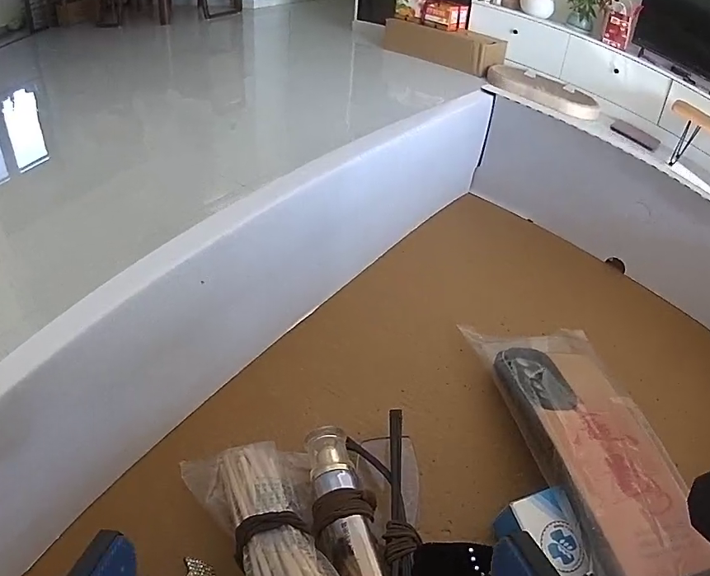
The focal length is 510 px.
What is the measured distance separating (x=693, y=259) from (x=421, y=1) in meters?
2.86

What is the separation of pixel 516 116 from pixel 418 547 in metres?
0.34

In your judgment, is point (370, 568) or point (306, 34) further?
point (306, 34)

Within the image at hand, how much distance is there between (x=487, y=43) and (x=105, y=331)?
9.459 feet

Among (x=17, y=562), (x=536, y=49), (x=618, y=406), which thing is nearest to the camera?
(x=17, y=562)

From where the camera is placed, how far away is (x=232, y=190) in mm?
1554

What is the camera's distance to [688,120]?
2.15 metres

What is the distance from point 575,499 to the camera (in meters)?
0.19

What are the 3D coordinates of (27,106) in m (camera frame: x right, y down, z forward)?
(-1.675, -1.080, 2.198)

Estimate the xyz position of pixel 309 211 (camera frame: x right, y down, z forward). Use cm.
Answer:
(-2.2, -3.9, 25.2)

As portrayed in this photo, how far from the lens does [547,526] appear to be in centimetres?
19.0

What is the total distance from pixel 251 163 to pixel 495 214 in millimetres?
1398

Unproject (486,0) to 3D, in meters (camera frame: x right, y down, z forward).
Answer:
(0.801, -1.770, 2.646)

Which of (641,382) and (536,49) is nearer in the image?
(641,382)

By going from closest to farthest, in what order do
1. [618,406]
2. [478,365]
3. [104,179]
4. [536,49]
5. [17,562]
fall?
[17,562], [618,406], [478,365], [104,179], [536,49]

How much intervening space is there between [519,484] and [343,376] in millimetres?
110

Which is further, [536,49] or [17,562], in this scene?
[536,49]

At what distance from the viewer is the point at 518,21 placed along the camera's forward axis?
2.57 metres

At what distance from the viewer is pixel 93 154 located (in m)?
1.74

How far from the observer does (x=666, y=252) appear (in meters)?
0.36

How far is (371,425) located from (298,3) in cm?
466.2

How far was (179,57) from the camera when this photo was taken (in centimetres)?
274.5

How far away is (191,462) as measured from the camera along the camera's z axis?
222 mm
